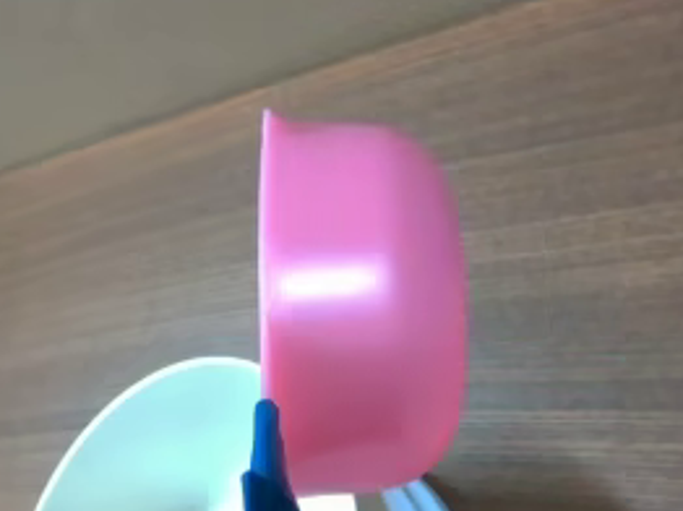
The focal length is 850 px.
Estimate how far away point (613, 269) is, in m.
0.357
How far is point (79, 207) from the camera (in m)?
0.654
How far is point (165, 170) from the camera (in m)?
0.599
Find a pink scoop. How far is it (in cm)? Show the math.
Location: (358, 225)
Edges: (362, 126), (362, 491)
Size in pixels = 491 − 126 = 365 px
Physical size ≈ 6.2 cm
Distance = focal length × physical size / size in pixels = 850 × 6.2 / 365 = 14.4 cm
